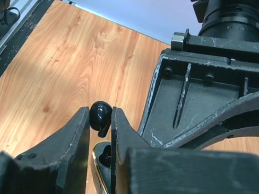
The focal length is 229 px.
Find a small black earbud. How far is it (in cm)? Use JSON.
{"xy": [100, 112], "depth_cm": 13.6}
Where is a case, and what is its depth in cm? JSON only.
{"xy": [100, 171], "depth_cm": 15.7}
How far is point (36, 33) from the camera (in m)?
0.571
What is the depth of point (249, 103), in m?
0.147
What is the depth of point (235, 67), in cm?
15.5
